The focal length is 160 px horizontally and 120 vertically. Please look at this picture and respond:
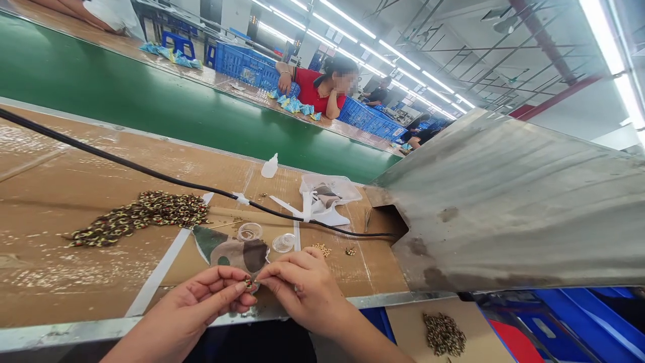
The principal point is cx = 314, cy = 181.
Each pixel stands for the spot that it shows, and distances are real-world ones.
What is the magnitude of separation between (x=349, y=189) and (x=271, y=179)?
247mm

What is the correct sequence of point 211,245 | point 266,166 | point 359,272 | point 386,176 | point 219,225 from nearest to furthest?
1. point 211,245
2. point 219,225
3. point 359,272
4. point 266,166
5. point 386,176

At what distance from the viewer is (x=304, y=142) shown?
5.047 feet

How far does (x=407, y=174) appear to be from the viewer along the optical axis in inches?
17.95

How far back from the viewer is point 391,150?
150.3cm

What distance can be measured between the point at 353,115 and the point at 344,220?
1638mm

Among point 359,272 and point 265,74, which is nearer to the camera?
point 359,272

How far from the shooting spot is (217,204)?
1.036 feet

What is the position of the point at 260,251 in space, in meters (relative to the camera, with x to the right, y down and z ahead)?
(-0.092, 0.159, 0.275)

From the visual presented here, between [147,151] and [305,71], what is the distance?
3.960ft

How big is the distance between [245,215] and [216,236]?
0.071 m

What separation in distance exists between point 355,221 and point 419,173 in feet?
0.789

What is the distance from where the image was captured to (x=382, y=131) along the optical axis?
1533 mm

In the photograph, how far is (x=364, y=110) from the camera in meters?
1.531

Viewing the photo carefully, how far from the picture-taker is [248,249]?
269 mm

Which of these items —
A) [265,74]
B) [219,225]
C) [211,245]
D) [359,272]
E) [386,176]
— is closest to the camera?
[211,245]

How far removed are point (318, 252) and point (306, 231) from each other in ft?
0.362

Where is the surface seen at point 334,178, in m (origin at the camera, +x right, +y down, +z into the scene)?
(0.064, -0.014, 0.503)

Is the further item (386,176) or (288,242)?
(386,176)

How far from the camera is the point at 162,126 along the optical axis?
2.593 feet

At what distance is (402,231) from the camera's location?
0.482 m

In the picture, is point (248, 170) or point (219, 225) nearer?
point (219, 225)

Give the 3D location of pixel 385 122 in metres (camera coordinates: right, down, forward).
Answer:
(0.669, -0.731, 1.499)
